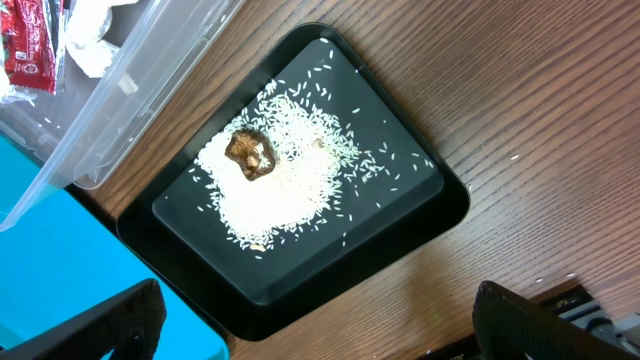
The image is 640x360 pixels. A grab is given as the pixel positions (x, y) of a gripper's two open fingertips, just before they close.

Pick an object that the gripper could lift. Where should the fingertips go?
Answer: [[236, 168], [277, 132]]

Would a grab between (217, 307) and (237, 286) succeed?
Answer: Yes

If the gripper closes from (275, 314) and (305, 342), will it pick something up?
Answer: No

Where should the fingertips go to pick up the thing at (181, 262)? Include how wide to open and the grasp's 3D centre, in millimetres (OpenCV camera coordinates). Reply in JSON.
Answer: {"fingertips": [[291, 278], [318, 311]], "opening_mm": 50, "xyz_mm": [-13, 122, 340]}

